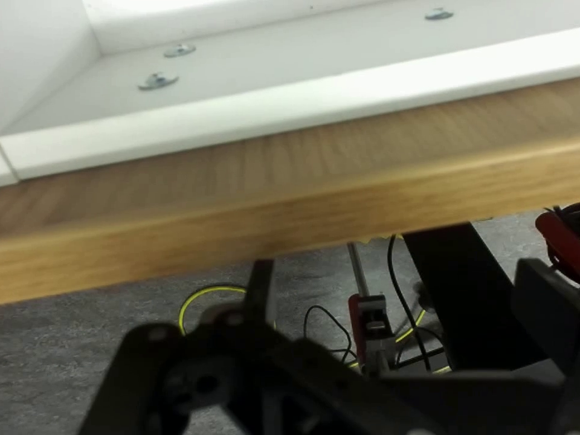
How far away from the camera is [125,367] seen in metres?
0.098

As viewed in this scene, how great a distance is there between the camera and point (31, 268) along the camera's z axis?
0.386ft

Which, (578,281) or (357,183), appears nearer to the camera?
(357,183)

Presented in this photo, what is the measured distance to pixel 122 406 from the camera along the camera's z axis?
8.7 centimetres

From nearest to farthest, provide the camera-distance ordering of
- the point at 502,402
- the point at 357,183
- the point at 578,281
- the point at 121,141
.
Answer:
the point at 502,402
the point at 357,183
the point at 121,141
the point at 578,281

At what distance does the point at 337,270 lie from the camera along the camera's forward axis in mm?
1176

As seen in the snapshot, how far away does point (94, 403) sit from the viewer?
0.288 ft

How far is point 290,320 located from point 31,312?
2.144 feet

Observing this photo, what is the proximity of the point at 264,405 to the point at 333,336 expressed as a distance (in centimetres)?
119.5

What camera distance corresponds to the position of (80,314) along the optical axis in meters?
1.139

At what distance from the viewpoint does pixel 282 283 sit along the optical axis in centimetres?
118.2

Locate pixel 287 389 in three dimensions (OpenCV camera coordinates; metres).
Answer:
(0.000, 0.035, 0.089)

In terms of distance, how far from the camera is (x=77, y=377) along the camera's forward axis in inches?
47.41

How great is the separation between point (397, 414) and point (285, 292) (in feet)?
3.706

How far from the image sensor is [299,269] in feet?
3.840

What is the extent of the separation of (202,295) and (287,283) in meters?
0.223

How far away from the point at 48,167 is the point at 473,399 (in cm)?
13.0

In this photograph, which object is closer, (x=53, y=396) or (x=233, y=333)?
(x=233, y=333)

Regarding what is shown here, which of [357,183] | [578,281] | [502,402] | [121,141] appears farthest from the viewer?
[578,281]

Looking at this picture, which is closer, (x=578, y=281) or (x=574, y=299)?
(x=574, y=299)

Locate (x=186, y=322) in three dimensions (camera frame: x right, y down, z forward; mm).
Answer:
(-275, 281, 1189)

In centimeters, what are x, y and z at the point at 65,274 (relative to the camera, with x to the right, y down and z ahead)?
(-5.9, 1.5, 11.9)

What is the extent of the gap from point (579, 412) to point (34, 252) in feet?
0.404
